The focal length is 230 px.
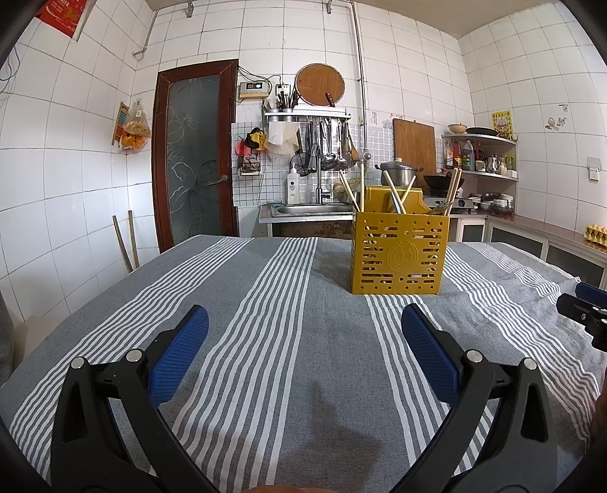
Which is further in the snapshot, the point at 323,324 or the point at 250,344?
the point at 323,324

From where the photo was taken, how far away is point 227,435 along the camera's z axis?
4.83 inches

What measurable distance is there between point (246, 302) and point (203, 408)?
182mm

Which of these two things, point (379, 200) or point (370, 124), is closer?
point (379, 200)

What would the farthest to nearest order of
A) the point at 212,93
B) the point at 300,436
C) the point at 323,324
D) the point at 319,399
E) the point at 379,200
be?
the point at 212,93
the point at 379,200
the point at 323,324
the point at 319,399
the point at 300,436

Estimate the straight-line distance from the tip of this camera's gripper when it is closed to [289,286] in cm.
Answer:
25.0

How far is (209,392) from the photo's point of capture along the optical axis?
0.16 meters

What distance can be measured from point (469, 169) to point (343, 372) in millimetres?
2121

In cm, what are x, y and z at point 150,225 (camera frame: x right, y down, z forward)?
(-117.4, -12.4, 152.1)

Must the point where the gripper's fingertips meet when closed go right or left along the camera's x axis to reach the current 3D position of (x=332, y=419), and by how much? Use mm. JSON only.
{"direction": "right", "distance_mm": 23}

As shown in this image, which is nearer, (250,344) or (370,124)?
(250,344)

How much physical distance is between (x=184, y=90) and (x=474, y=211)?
2.35 metres

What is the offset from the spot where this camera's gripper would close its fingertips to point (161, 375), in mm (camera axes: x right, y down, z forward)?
(-46, 9, -74)

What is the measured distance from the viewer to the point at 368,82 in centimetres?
149.9

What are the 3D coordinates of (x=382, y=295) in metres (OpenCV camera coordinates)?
(0.123, 0.083, 0.341)

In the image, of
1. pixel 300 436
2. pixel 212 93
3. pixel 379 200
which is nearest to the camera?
pixel 300 436

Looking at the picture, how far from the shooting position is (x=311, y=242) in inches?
24.21

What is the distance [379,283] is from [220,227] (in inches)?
58.18

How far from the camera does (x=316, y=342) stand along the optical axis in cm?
24.2

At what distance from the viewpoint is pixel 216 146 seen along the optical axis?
1478mm

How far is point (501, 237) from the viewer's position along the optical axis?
1.18m

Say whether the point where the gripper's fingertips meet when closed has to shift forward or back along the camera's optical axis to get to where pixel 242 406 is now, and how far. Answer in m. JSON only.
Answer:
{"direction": "forward", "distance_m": 0.023}

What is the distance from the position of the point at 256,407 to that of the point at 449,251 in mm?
556

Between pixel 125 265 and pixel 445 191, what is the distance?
237.1 centimetres

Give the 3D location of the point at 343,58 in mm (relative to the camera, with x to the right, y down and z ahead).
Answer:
(317, -1448, 1419)

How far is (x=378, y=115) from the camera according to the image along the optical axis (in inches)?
62.27

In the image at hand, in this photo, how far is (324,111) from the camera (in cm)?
145.9
